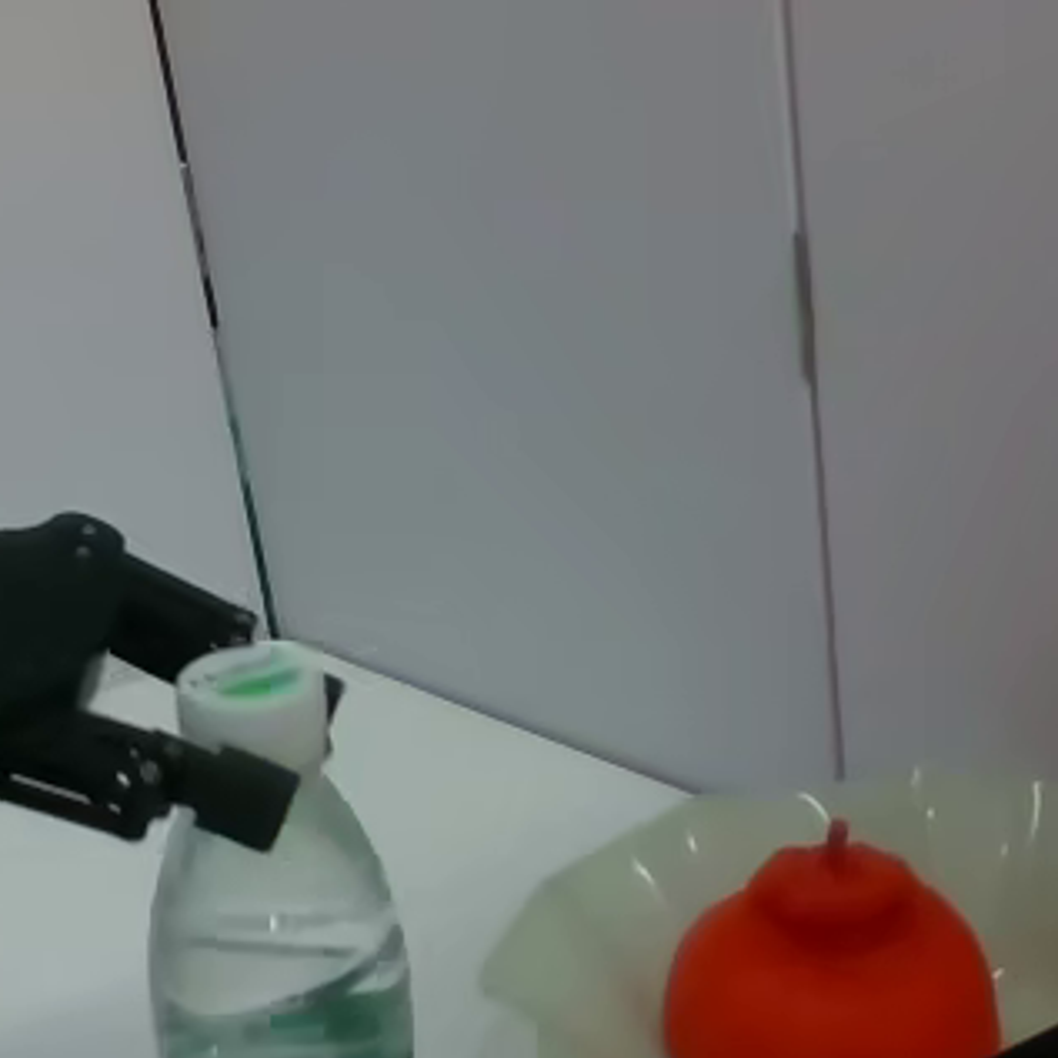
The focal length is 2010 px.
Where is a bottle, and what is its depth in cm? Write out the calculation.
Pixel: (278, 966)
Edges: (159, 1026), (408, 999)
Apparent size = √((408 - 159)² + (1026 - 999)²) = 250 px
Actual size ≈ 6.0 cm
Distance = focal length × actual size / apparent size = 2010 × 6.0 / 250 = 48.2 cm
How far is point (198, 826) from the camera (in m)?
0.447
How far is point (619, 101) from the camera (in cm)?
67.1
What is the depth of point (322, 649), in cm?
100.6
